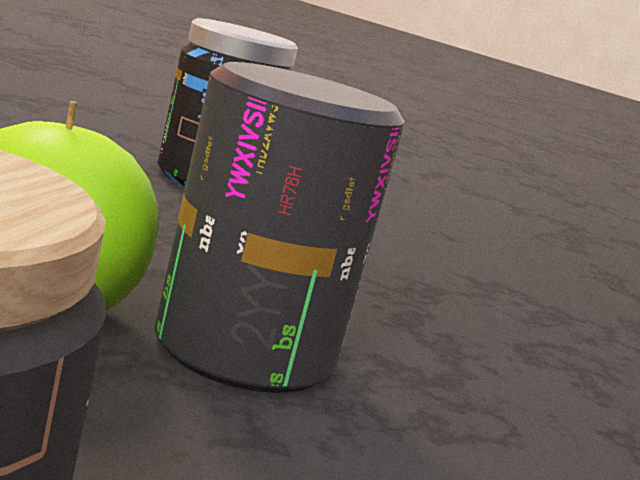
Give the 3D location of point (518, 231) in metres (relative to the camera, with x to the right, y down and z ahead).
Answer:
(0.150, -0.006, 0.725)

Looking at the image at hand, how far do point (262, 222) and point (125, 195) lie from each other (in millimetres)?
51

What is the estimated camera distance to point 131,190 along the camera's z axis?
345 mm

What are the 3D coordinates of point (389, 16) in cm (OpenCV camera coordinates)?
(23.9, -76.9, 329.4)

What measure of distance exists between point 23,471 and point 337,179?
18.0 cm

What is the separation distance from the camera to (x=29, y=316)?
164mm

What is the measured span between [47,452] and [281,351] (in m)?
0.174

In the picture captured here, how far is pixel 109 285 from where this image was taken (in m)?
0.344

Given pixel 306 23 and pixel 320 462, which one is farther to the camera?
pixel 306 23

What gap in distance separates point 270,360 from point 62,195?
0.543ft

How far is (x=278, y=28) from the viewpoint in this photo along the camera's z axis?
2.009 meters

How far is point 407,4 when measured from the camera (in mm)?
3248

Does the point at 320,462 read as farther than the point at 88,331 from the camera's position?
Yes

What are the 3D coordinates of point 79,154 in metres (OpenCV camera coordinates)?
(-0.085, -0.030, 0.338)

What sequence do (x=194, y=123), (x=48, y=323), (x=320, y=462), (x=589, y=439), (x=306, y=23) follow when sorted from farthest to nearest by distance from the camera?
(x=306, y=23) → (x=194, y=123) → (x=589, y=439) → (x=320, y=462) → (x=48, y=323)

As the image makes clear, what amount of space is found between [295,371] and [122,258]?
0.075 m

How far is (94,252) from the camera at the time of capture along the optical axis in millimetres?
179

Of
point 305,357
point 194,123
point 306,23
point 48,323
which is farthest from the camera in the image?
point 306,23

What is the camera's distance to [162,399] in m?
0.330

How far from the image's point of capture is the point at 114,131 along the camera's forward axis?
704 millimetres

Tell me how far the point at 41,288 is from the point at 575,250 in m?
0.598

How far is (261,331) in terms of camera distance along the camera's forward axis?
13.48 inches

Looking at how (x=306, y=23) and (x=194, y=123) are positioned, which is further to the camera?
(x=306, y=23)
